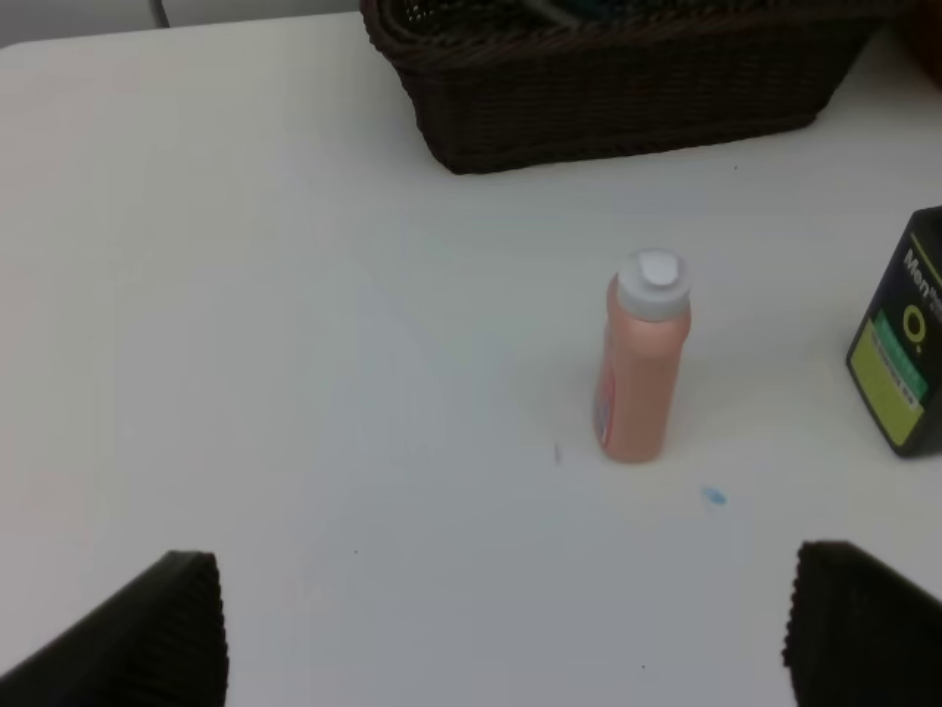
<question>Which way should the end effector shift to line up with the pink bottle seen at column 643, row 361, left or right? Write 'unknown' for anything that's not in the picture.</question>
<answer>I'd say right.</answer>
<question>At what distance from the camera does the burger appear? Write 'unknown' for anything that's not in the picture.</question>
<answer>unknown</answer>
